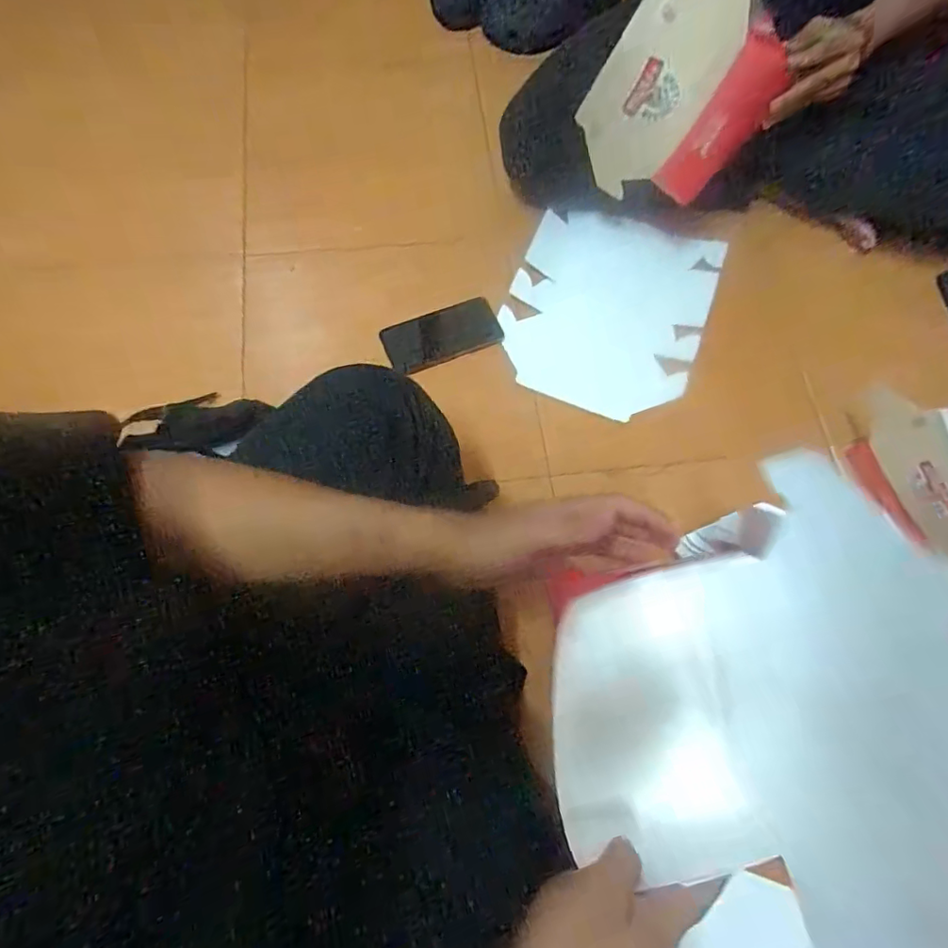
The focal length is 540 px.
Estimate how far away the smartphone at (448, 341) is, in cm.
77.8
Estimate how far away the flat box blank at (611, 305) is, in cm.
80.2
